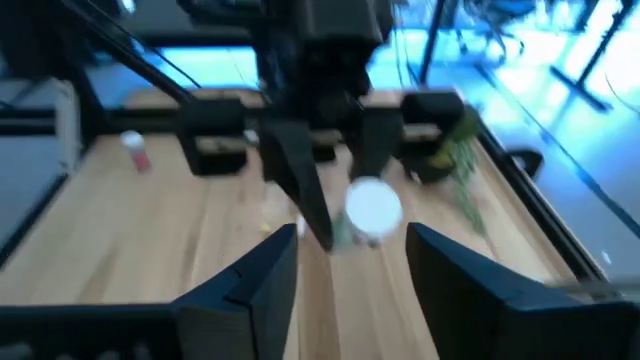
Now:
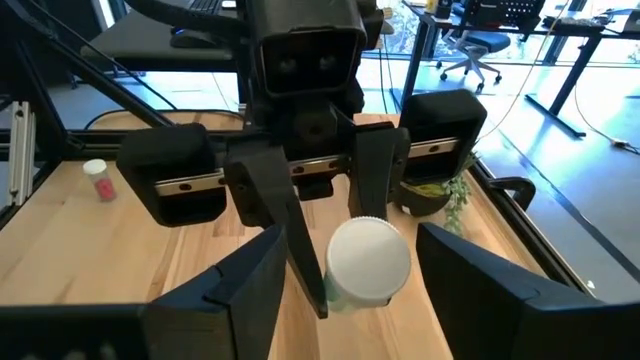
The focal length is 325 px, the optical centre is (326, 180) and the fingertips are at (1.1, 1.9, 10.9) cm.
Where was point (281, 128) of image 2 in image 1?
[305, 107]
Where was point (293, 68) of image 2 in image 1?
[322, 60]
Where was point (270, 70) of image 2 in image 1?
[304, 63]
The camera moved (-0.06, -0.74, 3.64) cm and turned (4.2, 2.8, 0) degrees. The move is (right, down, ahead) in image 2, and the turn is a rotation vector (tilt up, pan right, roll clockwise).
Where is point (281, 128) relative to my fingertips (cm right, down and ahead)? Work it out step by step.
In image 1: (305, 107)
Lens distortion: small
Corrected for the turn = (305, 107) rotated by (-4.2, -2.8, 0) degrees = (289, 131)
Parallax in x = 289 - 281 = 8 px, too small to triangulate
Depth by eye ≈ 17.2 cm
Right of the camera = (x - centre x) · depth / focal length = (281 - 326) · 17.2 / 325 = -2.4 cm
Down from the camera = (y - centre y) · depth / focal length = (128 - 180) · 17.2 / 325 = -2.8 cm
From the fingertips = (right, down, depth) - fingertips = (-2.4, -2.8, 17.2) - (1.1, 1.9, 10.9) = (-3.5, -4.7, 6.3) cm
Between the fingers? no
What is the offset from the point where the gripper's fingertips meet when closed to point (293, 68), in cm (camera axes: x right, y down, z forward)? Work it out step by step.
In image 1: (322, 60)
Lens distortion: too large to triangulate
Depth by eye ≈ 15.4 cm
Right of the camera = (x - centre x) · depth / focal length = (293 - 326) · 15.4 / 325 = -1.6 cm
Down from the camera = (y - centre y) · depth / focal length = (68 - 180) · 15.4 / 325 = -5.3 cm
From the fingertips = (right, down, depth) - fingertips = (-1.6, -5.3, 15.4) - (1.1, 1.9, 10.9) = (-2.7, -7.2, 4.5) cm
Between the fingers? no
